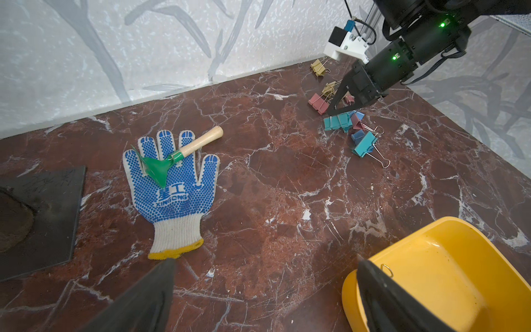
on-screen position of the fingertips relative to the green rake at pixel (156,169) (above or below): Below.
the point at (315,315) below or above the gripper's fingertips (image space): Below.
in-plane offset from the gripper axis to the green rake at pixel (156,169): Left 18.2 cm, then down 6.2 cm.
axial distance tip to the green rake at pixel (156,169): 21.7 cm.
